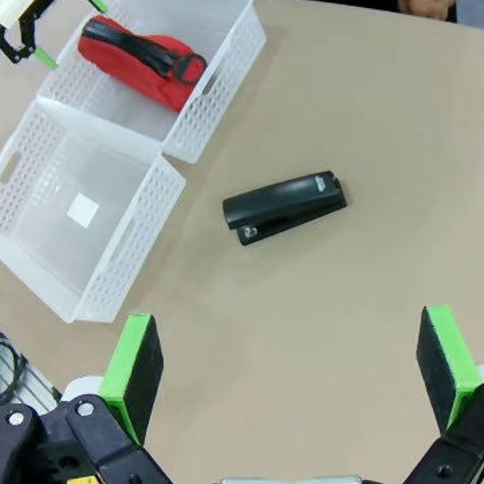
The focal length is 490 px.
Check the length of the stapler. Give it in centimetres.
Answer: 11.5
